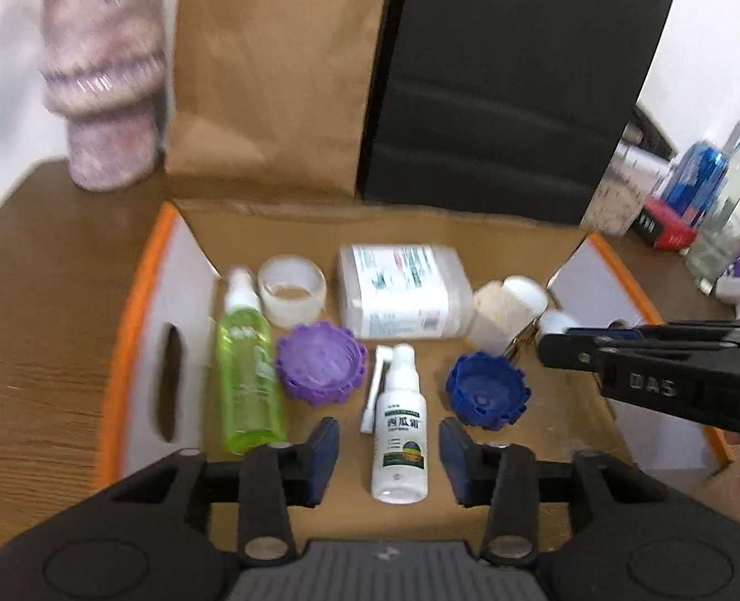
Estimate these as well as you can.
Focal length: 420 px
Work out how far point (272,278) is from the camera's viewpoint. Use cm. The depth is 27.7 centimetres.
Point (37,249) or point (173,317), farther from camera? Point (37,249) is more distant.
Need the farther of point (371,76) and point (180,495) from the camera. The farther one is point (371,76).
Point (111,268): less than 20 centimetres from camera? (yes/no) no
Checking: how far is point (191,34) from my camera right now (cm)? It's 32.4 centimetres away.
